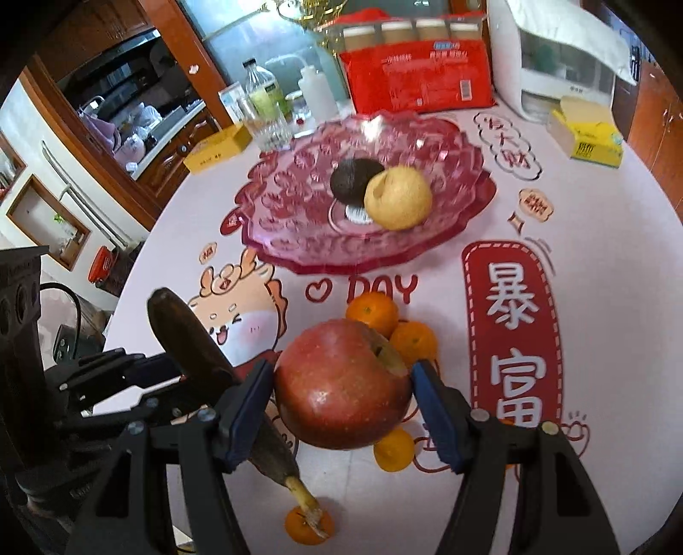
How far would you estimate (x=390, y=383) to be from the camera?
4.05 inches

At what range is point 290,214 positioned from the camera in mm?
308

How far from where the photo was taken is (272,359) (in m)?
0.252

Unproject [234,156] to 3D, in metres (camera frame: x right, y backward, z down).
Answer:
(-0.256, -0.520, -0.328)

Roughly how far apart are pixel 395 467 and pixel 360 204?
0.268 metres

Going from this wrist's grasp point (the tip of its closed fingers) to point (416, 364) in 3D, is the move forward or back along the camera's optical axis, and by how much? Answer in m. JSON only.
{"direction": "back", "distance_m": 0.018}

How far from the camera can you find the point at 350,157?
0.334 meters

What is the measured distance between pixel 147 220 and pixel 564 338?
153.8 centimetres

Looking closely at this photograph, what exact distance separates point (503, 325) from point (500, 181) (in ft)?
0.663

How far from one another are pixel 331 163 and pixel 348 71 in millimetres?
204

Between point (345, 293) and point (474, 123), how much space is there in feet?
1.288

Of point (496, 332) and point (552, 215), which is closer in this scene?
point (496, 332)

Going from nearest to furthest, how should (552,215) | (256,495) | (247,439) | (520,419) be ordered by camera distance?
(247,439), (520,419), (256,495), (552,215)

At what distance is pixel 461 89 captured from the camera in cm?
33.7

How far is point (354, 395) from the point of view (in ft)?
0.317

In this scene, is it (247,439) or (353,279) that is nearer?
(247,439)

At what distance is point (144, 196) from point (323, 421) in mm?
1423

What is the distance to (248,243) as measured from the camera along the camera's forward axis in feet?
0.781

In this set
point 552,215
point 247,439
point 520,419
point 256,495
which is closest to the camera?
point 247,439

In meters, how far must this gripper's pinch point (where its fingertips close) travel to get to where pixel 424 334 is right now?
0.087

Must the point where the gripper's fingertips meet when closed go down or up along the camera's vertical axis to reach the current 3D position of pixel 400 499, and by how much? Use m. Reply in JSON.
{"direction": "down", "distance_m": 0.131}

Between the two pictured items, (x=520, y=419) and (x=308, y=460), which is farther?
(x=308, y=460)

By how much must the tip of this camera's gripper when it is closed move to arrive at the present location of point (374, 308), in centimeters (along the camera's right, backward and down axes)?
(2.5, -7.9, -2.5)

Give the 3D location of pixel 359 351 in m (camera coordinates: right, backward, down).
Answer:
(0.007, -0.107, 0.024)

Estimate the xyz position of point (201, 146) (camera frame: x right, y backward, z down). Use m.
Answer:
(-0.369, -0.531, -0.387)

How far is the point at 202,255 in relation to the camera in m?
0.368

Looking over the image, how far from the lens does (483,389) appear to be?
185mm
